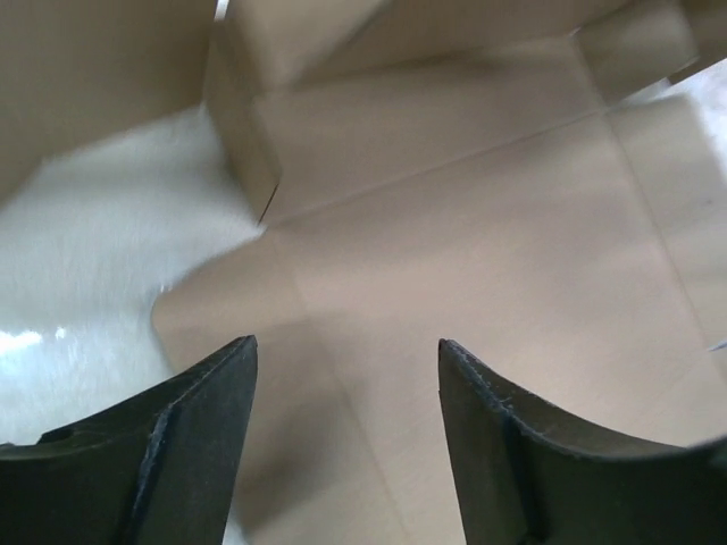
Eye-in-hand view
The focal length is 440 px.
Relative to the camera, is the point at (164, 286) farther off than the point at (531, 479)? Yes.
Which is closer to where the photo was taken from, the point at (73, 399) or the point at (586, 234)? point at (73, 399)
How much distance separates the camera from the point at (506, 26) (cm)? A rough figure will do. 25
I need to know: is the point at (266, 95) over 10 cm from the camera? Yes.
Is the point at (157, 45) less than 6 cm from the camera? No.
